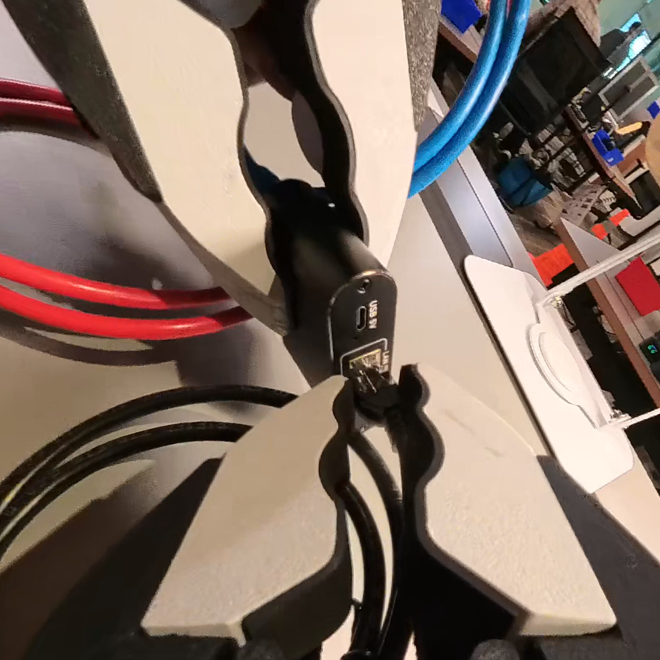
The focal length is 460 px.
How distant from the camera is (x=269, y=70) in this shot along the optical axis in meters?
0.172

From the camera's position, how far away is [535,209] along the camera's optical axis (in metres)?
4.340

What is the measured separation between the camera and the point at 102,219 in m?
0.206

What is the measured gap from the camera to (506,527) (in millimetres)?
70

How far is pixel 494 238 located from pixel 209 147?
425 mm

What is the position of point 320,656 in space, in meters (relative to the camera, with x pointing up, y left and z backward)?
(-0.115, 0.003, -0.144)

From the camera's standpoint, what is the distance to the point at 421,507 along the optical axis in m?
0.076

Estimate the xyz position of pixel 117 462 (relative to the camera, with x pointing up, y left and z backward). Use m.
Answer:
(-0.045, 0.067, -0.151)

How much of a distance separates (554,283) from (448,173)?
1.332 meters

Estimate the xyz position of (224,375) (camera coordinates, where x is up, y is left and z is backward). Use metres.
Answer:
(-0.021, 0.042, -0.194)

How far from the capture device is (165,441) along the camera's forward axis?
144 mm

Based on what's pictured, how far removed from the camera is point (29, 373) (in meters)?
0.154

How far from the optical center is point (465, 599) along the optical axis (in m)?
0.059

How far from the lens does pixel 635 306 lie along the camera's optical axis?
1.621 meters
